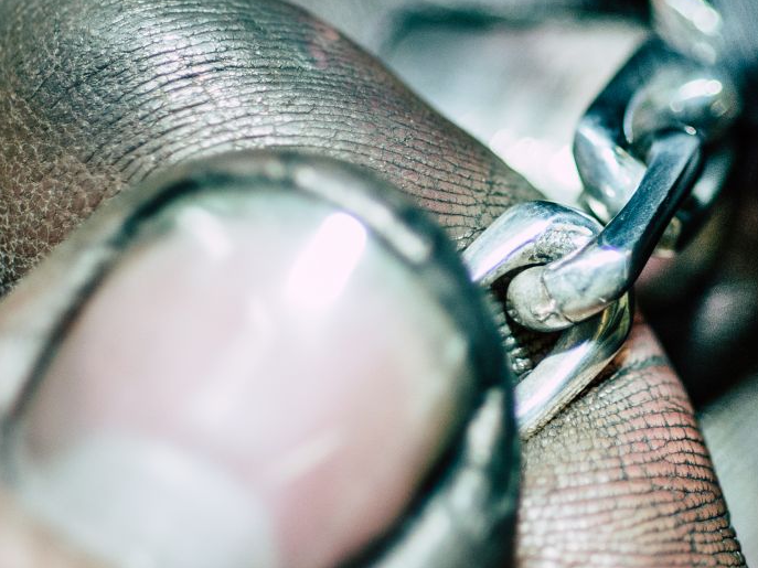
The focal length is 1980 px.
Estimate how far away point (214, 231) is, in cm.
6.0
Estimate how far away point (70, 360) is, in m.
0.059
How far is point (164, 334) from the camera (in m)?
0.059
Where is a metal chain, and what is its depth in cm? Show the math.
Location: (625, 190)
Edge pixels: (519, 422), (713, 12)
Size in the image = sqrt((713 - 519)**2 + (422 - 12)**2) = 454 px
Physical size ~ 1.7 cm
Distance = focal length * physical size / size in the image = 1980 * 1.7 / 454 = 7.4 cm
